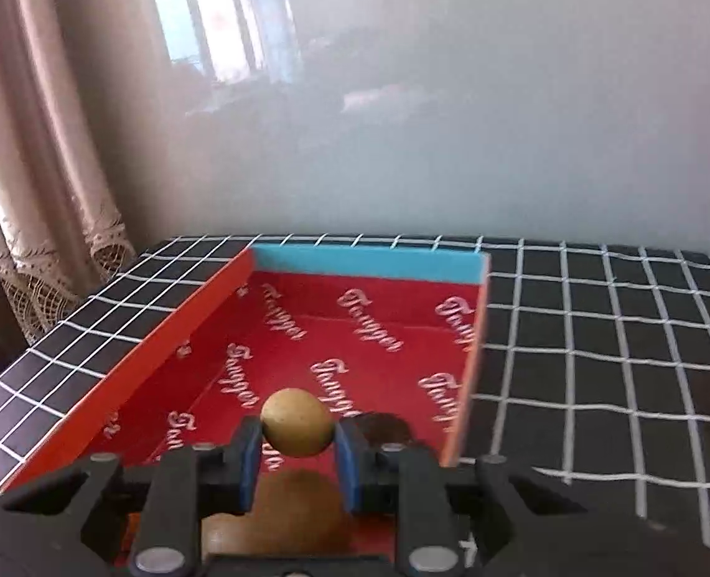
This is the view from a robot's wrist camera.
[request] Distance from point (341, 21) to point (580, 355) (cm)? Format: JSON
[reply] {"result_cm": 35}
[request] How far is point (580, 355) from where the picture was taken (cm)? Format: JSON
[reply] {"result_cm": 27}
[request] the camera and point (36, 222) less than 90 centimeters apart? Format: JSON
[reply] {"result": true}
